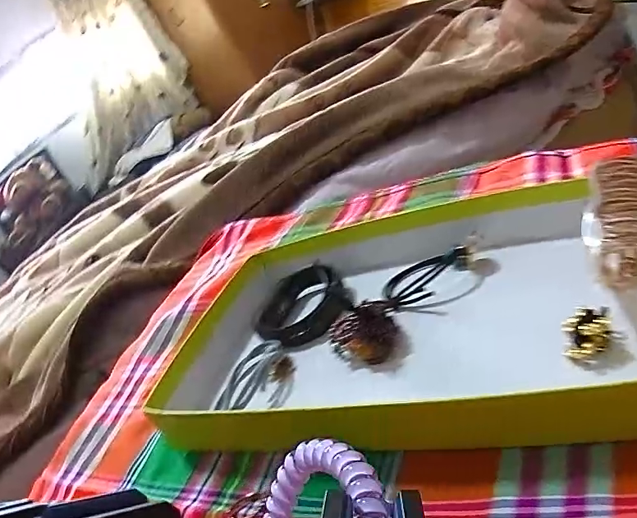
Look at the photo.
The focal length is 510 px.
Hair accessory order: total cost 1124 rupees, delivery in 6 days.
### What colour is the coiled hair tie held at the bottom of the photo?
Light purple

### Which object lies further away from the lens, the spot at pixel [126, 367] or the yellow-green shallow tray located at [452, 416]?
The spot at pixel [126, 367].

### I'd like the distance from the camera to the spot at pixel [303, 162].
25.1 in.

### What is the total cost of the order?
1124 rupees

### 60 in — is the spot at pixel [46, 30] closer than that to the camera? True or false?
False.

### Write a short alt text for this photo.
A gripper holds a coiled hair tie near a shallow box of hair accessories on a striped cloth.

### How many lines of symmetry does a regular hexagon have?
A regular hexagon has six lines of symmetry.

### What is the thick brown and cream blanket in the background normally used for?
It is used to keep someone warm in bed.

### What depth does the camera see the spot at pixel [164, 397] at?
10.4 in.

